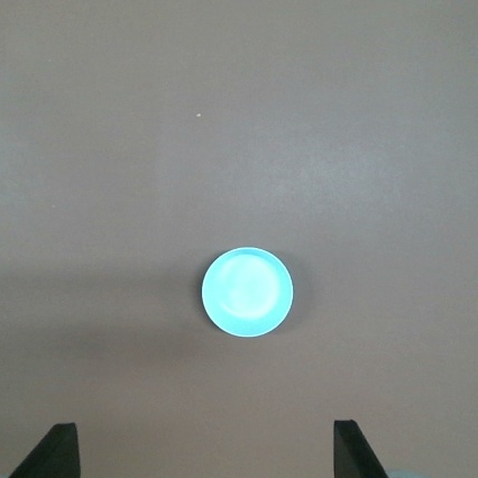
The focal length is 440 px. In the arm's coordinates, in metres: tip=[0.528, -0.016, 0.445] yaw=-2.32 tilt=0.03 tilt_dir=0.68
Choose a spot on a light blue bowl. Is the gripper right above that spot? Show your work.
Light blue bowl: at (246, 283)
Spot straight below the gripper: (234, 278)
Error right in the image ≈ 0.017 m
Error up in the image ≈ -0.008 m
Image right, in the arm's axes = (cos(yaw), sin(yaw)) = (cos(-2.32), sin(-2.32)) = (-0.681, -0.732)
Image up, in the arm's axes = (-sin(yaw), cos(yaw)) = (0.732, -0.681)
Move = error right × image right + error up × image up = 0.017 × (-0.681, -0.732) + (-0.008) × (0.732, -0.681) = (-0.017, -0.007) m
New position = tip + move = (0.528, -0.016) + (-0.017, -0.007) = (0.511, -0.023) m
Length of the move = √((-0.017)² + (-0.007)²) = 0.018 m
Lined up (within 0.02 m)? 0.018 < 0.02, so yes
